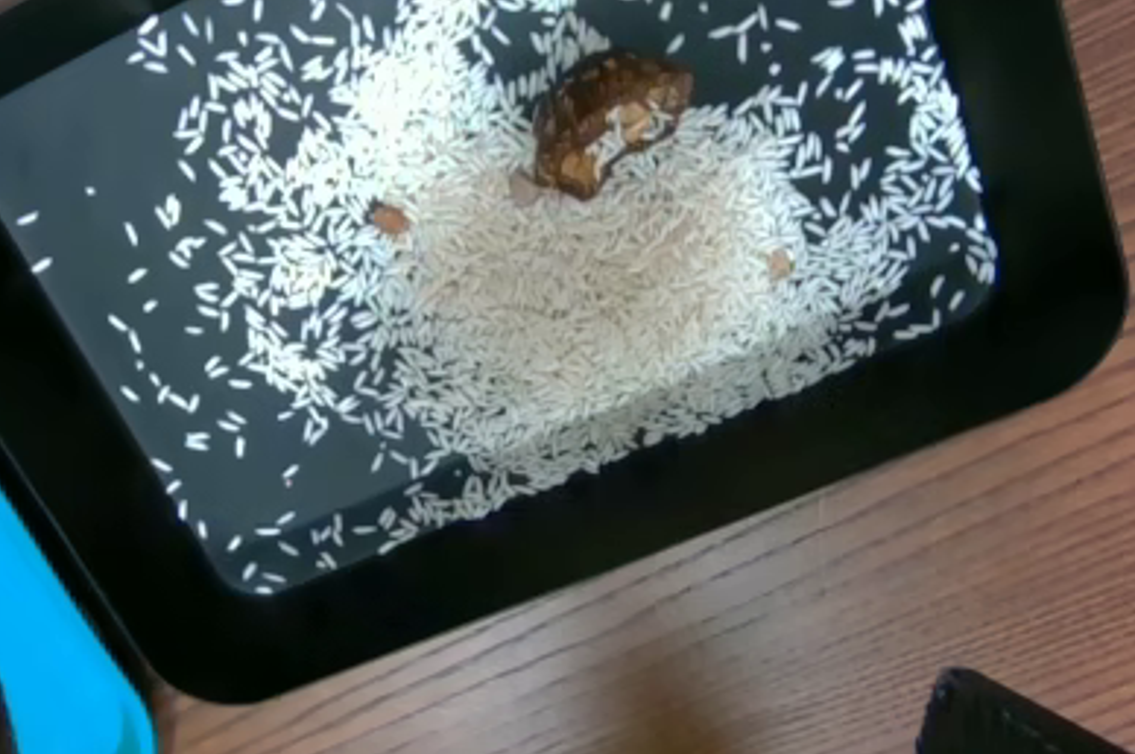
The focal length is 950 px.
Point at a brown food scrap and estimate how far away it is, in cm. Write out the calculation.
Location: (627, 92)
Endpoints: (541, 181), (663, 59)
Apparent size = sqrt((663 - 541)^2 + (181 - 59)^2) = 173 px
Physical size: about 4.2 cm
Depth = focal length * physical size / apparent size = 950 * 4.2 / 173 = 23.1 cm
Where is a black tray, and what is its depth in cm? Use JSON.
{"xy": [238, 647], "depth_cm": 28.8}
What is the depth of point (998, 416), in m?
0.243
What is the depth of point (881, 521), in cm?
29.2
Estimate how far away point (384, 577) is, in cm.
29.2
